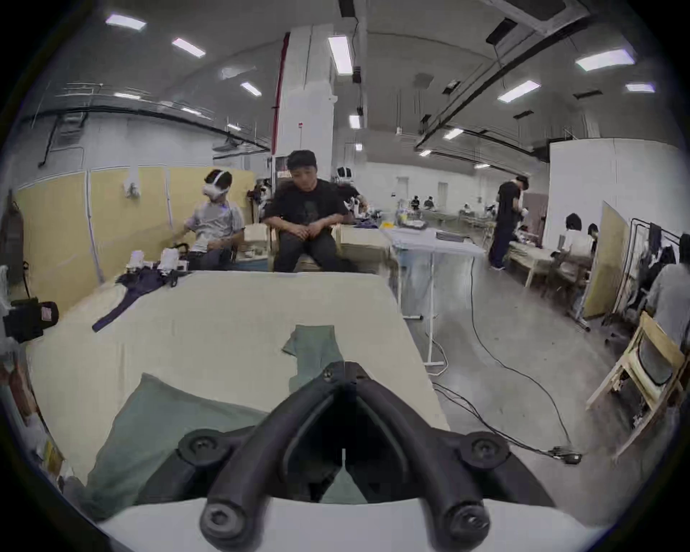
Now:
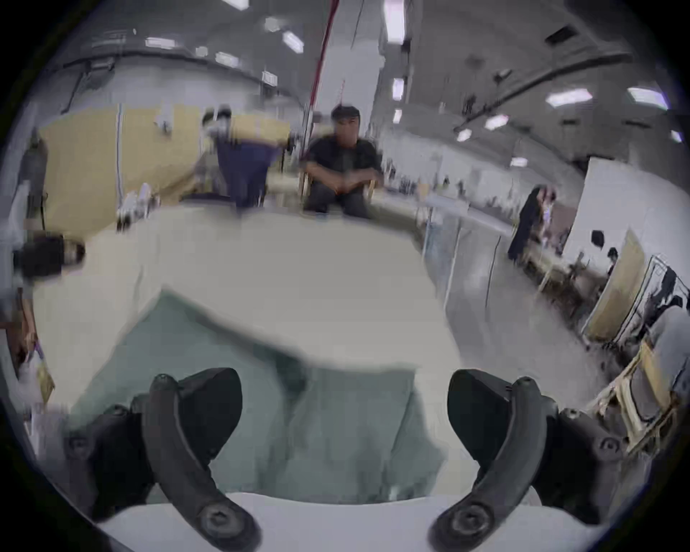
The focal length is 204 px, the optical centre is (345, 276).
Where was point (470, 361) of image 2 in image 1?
[468, 384]
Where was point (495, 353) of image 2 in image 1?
[492, 365]
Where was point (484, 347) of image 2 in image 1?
[480, 361]
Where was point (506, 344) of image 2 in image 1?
[503, 352]
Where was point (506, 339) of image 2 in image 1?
[502, 346]
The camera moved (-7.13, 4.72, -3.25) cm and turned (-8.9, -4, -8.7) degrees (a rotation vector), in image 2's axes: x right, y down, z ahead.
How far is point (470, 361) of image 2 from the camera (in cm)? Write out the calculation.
In image 1: (468, 384)
Lens distortion: too large to triangulate
Depth ~ 114.4 cm
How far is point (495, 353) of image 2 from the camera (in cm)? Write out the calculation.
In image 1: (492, 365)
Lens distortion: too large to triangulate
Depth ~ 121.5 cm
